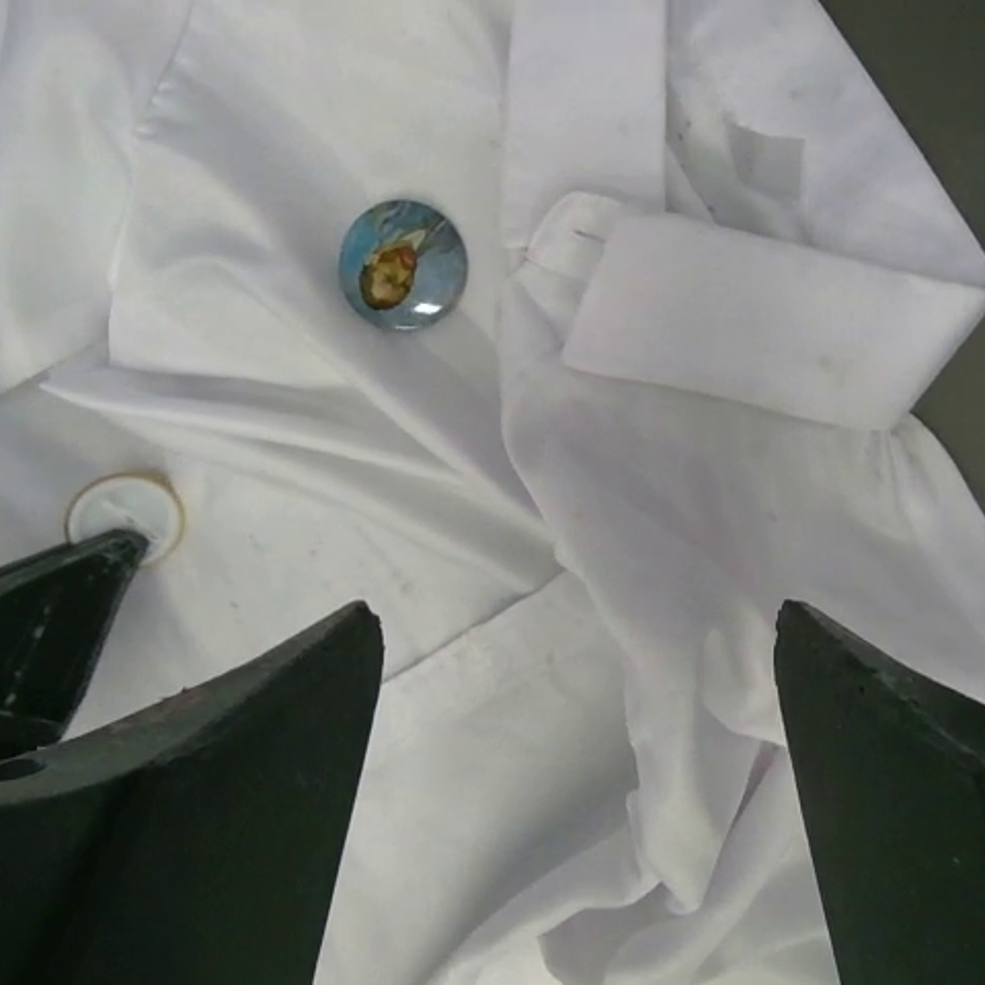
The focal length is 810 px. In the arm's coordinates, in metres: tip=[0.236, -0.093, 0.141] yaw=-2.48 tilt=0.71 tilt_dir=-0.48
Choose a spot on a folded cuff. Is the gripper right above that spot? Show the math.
Folded cuff: pixel (760, 319)
Going straight down, the gripper lands at: (693, 489)
Offset right in the picture: about 0.017 m
Offset up in the picture: about 0.051 m
Picture right, in the arm's axes = (cos(yaw), sin(yaw)) = (cos(-2.48), sin(-2.48)) = (-0.789, -0.614)
Picture up, in the arm's axes = (-sin(yaw), cos(yaw)) = (0.614, -0.789)
Move = offset right * picture right + offset up * picture up = 0.017 * (-0.789, -0.614) + 0.051 * (0.614, -0.789) = (0.018, -0.051) m
New position = tip + move = (0.236, -0.093) + (0.018, -0.051) = (0.254, -0.144) m
Length of the move = sqrt(0.018^2 + (-0.051)^2) = 0.054 m
Lined up (within 0.02 m)? 0.054 >= 0.02, so no
